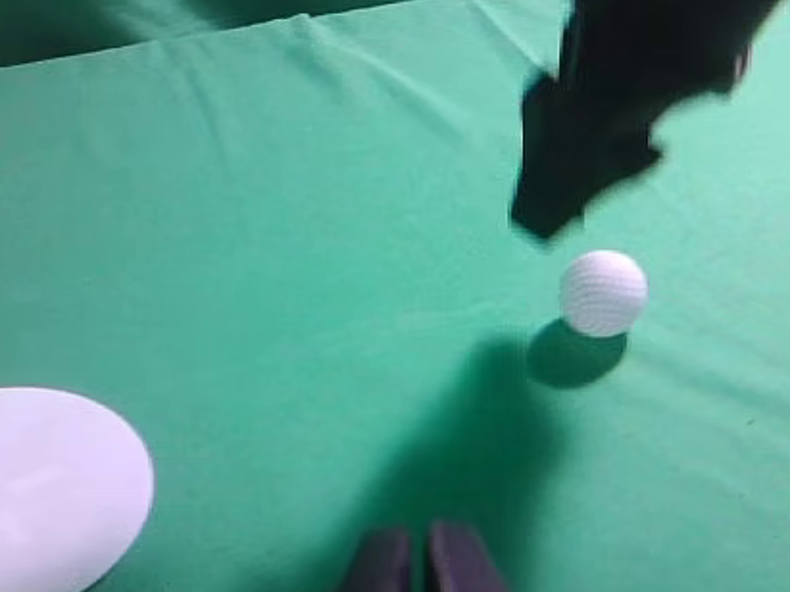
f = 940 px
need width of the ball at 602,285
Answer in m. 0.037
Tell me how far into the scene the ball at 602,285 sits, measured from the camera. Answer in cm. 42.0
